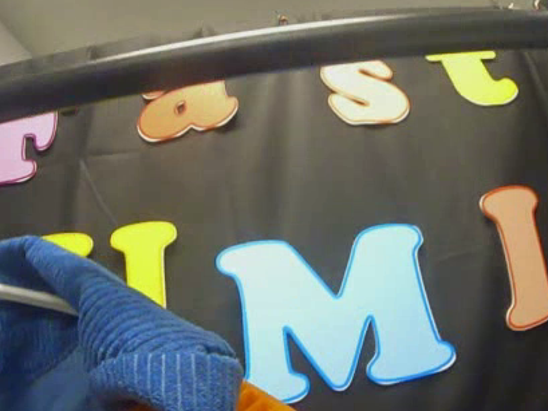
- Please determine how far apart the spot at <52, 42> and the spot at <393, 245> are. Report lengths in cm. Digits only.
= 259.8
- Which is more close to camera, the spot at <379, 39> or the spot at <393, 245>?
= spot at <379, 39>
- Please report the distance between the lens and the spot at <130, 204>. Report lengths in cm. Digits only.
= 78.4
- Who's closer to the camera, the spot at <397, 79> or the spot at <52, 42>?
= spot at <397, 79>
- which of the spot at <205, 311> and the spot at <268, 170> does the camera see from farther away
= spot at <268, 170>
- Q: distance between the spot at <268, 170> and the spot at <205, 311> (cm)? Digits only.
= 31.3
